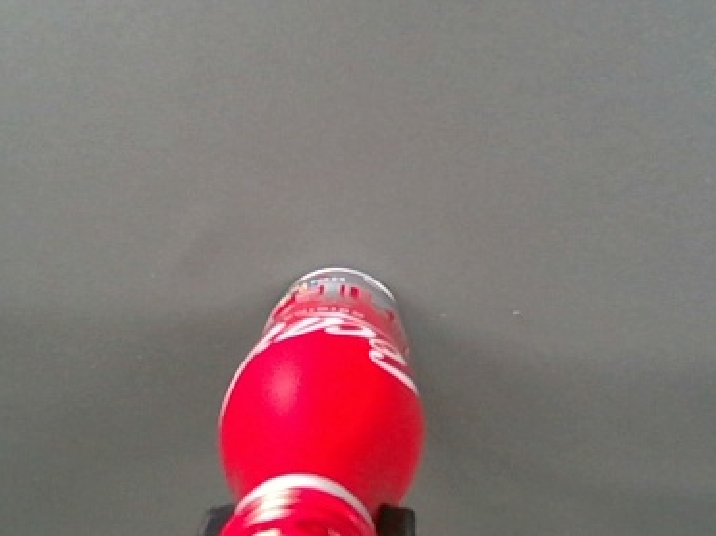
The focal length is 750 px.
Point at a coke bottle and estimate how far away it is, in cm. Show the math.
Position in the image: (323, 419)
Endpoints: (224, 469), (408, 485)
Apparent size = √((408 − 224)² + (485 − 469)²) = 185 px
Real size ≈ 4.2 cm
Depth = focal length × real size / apparent size = 750 × 4.2 / 185 = 17.0 cm
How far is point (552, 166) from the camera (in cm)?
28.4
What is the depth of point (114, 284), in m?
0.297
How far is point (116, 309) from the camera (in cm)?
29.9
